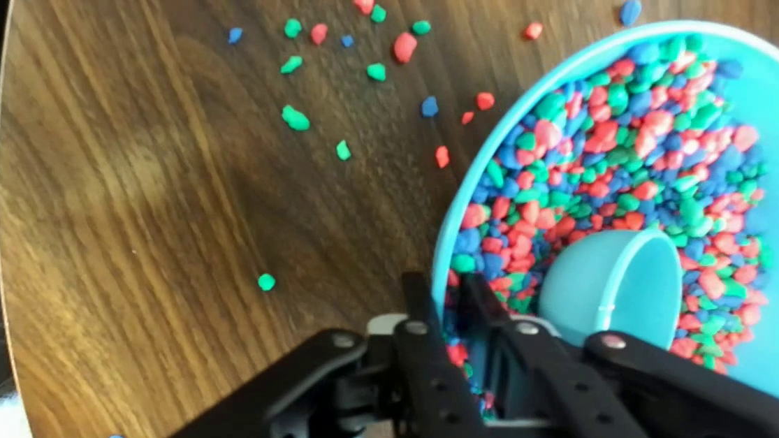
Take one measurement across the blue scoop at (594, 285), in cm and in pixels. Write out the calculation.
Real span: about 5.3 cm
Edge pixels: (543, 284), (680, 289)
Span in pixels = sqrt((680 - 543)^2 + (289 - 284)^2) = 137 px
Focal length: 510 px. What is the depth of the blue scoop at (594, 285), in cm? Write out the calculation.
Depth = focal length * real span / span in pixels = 510 * 5.3 / 137 = 19.7 cm
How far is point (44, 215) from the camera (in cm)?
18.1
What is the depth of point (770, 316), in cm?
22.9
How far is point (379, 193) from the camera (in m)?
0.21
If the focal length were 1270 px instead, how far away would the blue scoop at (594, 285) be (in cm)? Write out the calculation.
Depth = focal length * real span / span in pixels = 1270 * 5.3 / 137 = 49.1 cm
